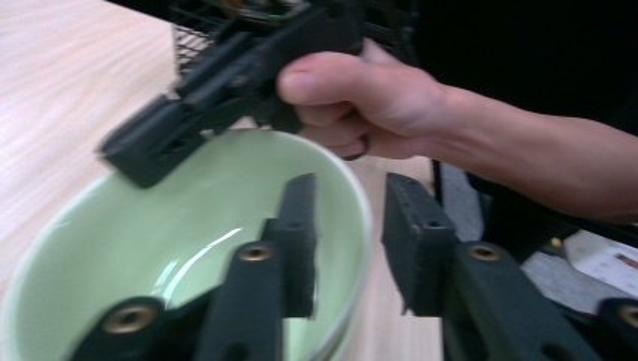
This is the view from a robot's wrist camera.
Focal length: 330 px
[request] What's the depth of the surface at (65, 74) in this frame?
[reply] about 32.6 centimetres
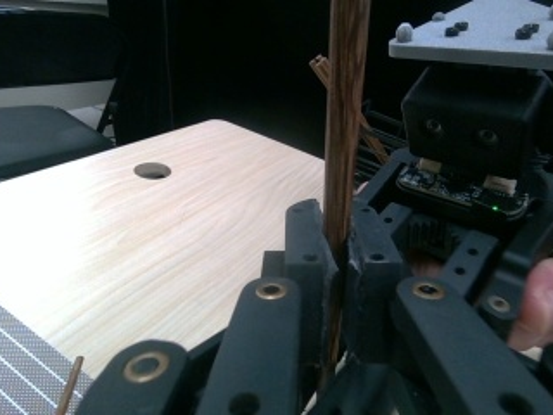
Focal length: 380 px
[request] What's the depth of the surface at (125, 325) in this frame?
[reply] about 31.1 centimetres
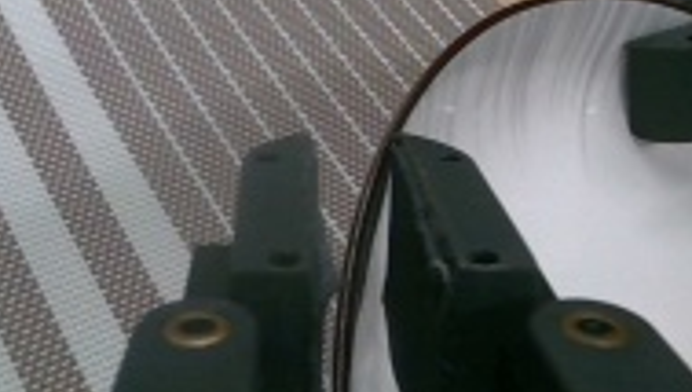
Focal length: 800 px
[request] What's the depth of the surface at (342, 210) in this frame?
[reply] about 20.7 centimetres
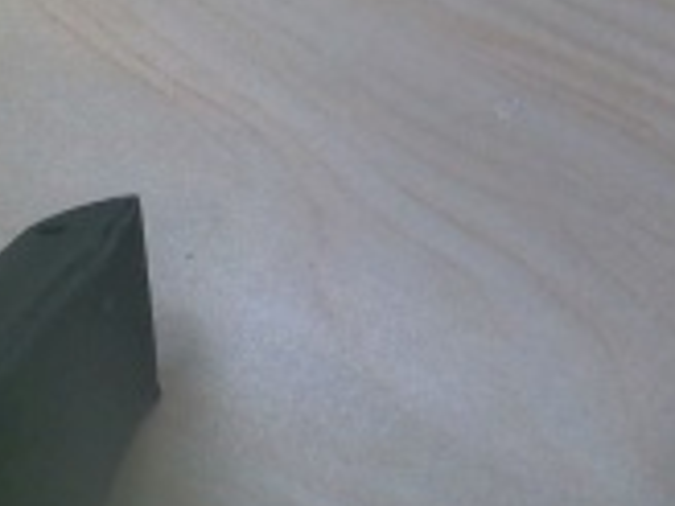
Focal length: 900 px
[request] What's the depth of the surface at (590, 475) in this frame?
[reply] about 9.7 centimetres
